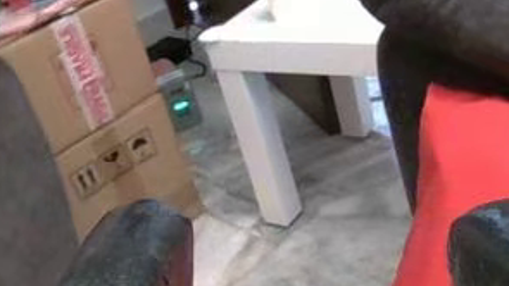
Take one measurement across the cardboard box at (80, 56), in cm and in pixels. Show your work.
Actual size ≈ 16.2 cm
Edge pixels: (59, 20), (115, 117)
Size in the image = √((115 − 59)² + (117 − 20)²) = 112 px
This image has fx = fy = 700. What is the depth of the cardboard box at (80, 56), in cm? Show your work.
Distance = focal length × actual size / size in the image = 700 × 16.2 / 112 = 101.2 cm
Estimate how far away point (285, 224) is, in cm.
112.2
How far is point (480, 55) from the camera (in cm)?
43.6
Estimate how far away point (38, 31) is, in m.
0.96
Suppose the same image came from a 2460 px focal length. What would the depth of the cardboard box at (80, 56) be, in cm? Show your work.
Distance = focal length × actual size / size in the image = 2460 × 16.2 / 112 = 355.8 cm
